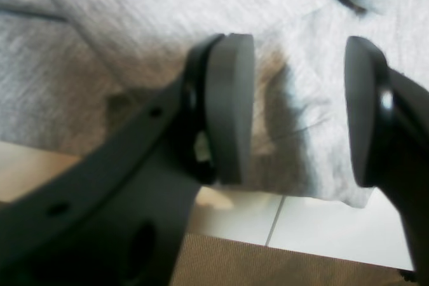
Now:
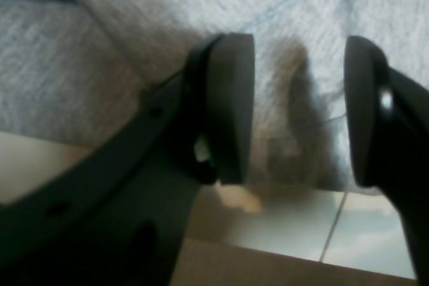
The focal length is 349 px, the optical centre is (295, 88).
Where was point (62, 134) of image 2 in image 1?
[41, 140]
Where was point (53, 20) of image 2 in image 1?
[38, 34]
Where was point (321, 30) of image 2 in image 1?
[288, 53]
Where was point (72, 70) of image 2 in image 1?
[54, 81]
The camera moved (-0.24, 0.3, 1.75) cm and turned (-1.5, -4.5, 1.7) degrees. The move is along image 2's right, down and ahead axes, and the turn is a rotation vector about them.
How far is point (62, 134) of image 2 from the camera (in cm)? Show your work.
Match in image 1: (41, 140)
Lens distortion: small
Without the rotation = (41, 140) rotated by (1.5, 4.5, -1.7) degrees = (83, 135)
Parallax in x = 83 - 62 = 21 px
Pixels from centre = 83 - 295 = -212 px
Depth = (focal length * move right - pixels from centre * move ahead) / parallax = (349 * (-0.24) - (-212) * 1.75) / 21 = (-83.76 - (-371)) / 21 = 287.24 / 21 = 13.7 cm
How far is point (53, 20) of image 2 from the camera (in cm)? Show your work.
Match in image 1: (38, 34)
Lens distortion: small
Without the rotation = (38, 34) rotated by (1.5, 4.5, -1.7) degrees = (76, 35)
Parallax in x = 76 - 53 = 23 px
Pixels from centre = 76 - 295 = -219 px
Depth = (focal length * move right - pixels from centre * move ahead) / parallax = (349 * (-0.24) - (-219) * 1.75) / 23 = (-83.76 - (-383.25)) / 23 = 299.49 / 23 = 13.0 cm
